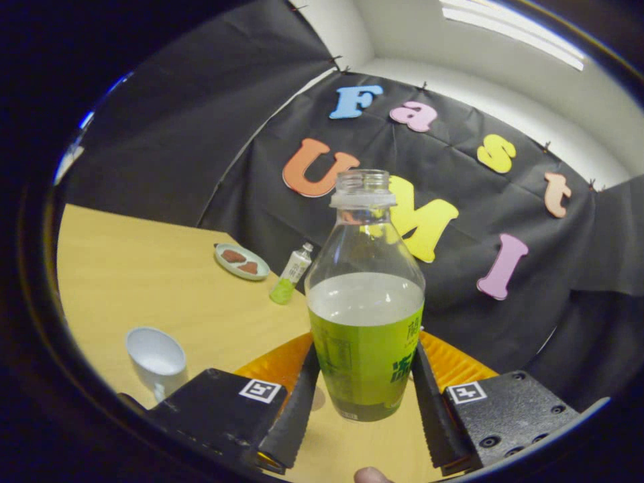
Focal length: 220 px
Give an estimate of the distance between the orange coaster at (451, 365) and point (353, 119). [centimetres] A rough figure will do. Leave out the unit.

113

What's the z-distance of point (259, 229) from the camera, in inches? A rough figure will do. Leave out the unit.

36

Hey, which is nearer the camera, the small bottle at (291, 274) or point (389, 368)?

point (389, 368)

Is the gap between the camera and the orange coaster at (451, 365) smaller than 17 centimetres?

Yes.

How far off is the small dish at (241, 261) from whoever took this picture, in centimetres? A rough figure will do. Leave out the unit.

67

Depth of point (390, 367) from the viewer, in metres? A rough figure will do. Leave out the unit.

0.09

